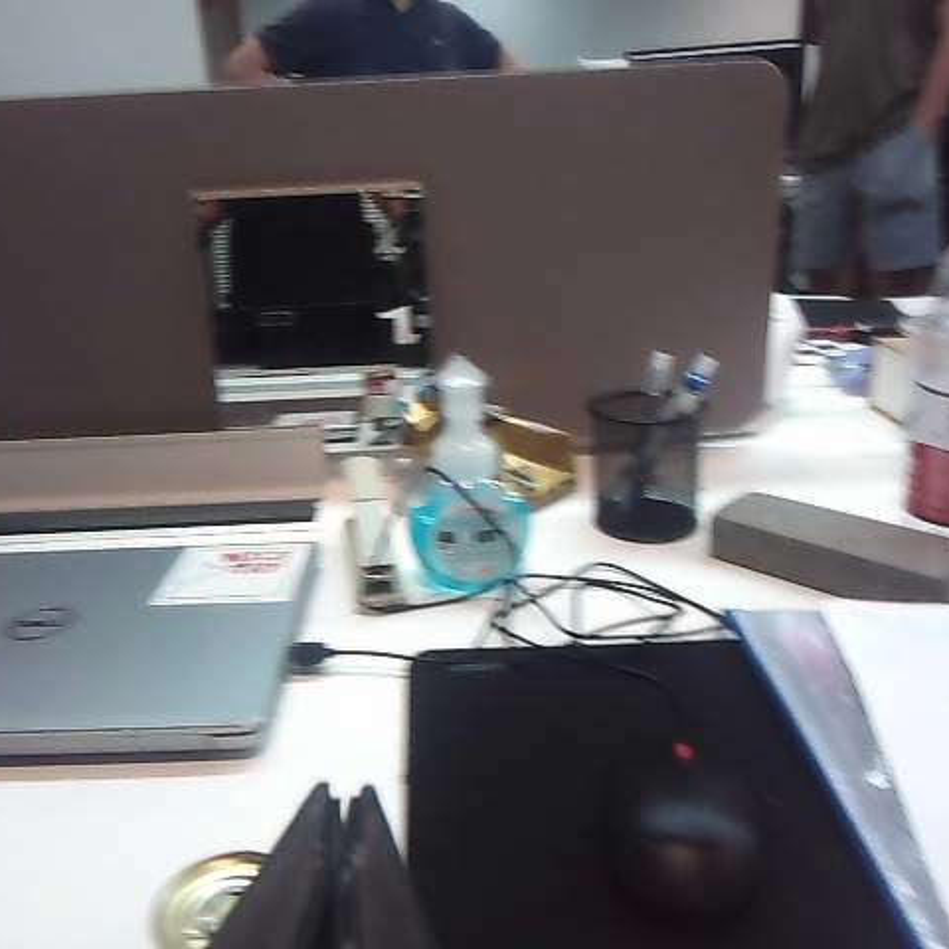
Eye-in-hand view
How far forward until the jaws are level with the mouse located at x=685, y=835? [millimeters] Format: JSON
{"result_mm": 170}
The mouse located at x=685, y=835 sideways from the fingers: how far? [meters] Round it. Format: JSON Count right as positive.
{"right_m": 0.11}
